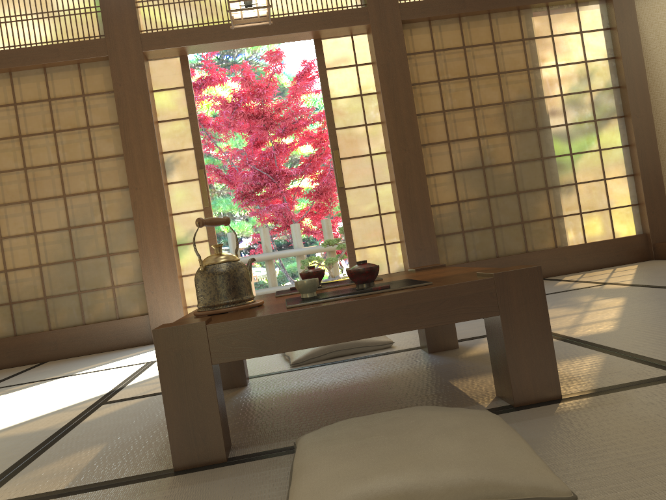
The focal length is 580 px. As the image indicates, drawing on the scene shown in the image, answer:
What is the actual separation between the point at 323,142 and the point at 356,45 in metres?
3.50

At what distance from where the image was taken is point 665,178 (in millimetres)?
4867

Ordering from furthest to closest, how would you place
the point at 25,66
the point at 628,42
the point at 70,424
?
the point at 628,42, the point at 25,66, the point at 70,424

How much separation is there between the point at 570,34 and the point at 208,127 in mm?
4914

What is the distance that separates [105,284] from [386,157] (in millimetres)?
2448

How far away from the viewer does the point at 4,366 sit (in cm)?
433

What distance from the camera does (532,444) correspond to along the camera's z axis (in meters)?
1.22

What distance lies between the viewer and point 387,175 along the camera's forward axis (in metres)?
4.78

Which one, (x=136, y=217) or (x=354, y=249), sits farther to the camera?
(x=354, y=249)

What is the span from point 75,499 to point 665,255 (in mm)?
4698

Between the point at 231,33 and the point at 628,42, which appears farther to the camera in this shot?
the point at 628,42

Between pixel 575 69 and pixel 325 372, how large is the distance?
12.5ft

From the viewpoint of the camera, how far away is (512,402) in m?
1.49

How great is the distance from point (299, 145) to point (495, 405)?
25.2 ft

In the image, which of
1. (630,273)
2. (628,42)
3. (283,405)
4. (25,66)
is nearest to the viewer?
(283,405)

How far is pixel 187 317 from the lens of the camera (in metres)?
1.78

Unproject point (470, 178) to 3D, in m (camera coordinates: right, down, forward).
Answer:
(1.13, -0.59, 4.73)

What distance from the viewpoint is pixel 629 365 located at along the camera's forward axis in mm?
1708

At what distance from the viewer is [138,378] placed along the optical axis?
2.87 m

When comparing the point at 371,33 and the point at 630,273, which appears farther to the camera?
the point at 371,33

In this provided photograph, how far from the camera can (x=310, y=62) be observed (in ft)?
27.9

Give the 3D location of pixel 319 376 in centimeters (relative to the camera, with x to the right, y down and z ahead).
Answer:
(-5, 49, 224)

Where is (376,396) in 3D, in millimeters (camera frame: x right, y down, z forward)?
(136, 460, 1809)
